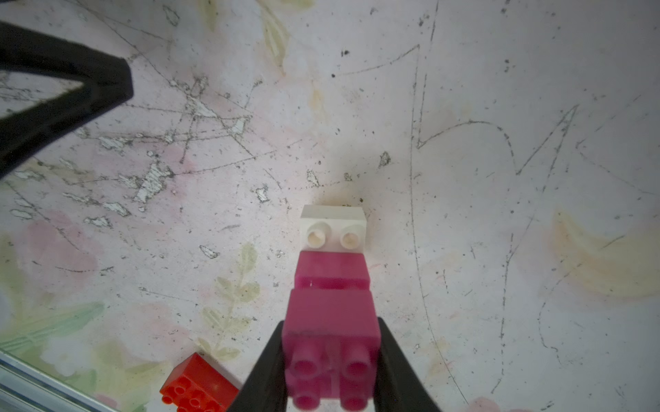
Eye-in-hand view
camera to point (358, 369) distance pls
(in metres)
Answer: approx. 0.076 meters
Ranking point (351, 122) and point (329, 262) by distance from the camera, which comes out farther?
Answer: point (351, 122)
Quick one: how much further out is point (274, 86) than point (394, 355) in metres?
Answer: approx. 0.072 meters
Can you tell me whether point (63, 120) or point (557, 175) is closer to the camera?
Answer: point (63, 120)
